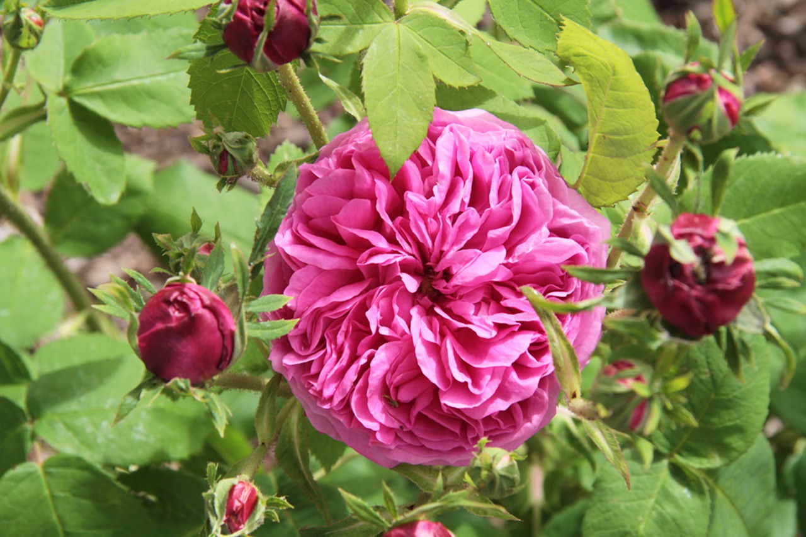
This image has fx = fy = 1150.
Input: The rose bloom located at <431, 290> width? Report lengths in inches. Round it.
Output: 3 inches
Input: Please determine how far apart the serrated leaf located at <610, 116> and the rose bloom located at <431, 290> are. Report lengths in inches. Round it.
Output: 2 inches
